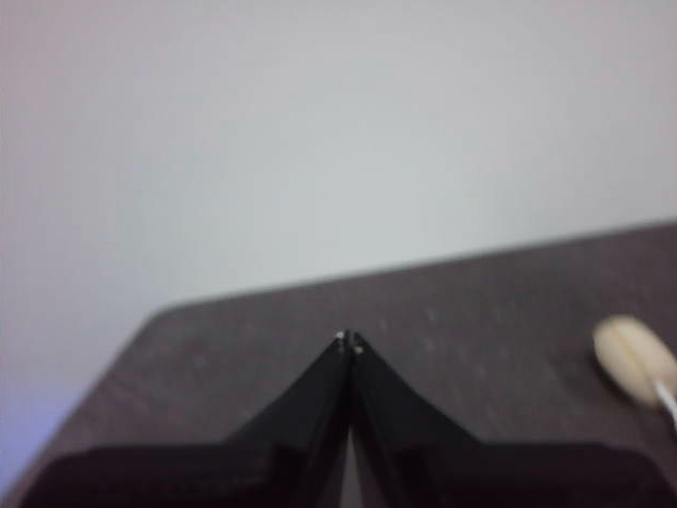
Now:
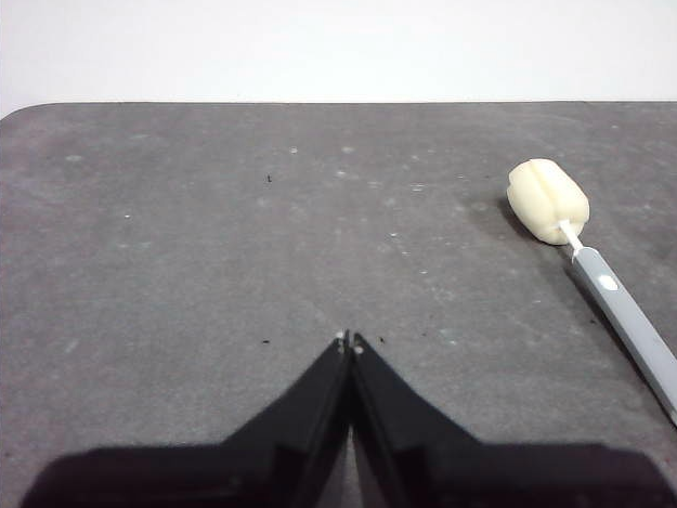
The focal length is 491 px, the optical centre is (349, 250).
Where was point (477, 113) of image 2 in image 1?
[553, 256]
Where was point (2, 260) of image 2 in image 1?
hidden
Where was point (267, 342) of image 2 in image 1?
out of view
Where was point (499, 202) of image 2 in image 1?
[591, 361]
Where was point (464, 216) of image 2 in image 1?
[557, 381]
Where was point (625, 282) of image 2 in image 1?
out of view
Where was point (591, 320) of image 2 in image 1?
out of view
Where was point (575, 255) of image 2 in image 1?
out of view
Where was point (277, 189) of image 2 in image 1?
hidden
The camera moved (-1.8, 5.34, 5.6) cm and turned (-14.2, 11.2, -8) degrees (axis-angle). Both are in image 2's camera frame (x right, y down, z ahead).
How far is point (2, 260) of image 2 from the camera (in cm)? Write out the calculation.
In image 1: hidden, so can't triangulate
Estimated depth ≈ 37.2 cm
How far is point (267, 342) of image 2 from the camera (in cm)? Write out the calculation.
In image 1: out of view, so can't triangulate
Estimated depth ≈ 30.6 cm
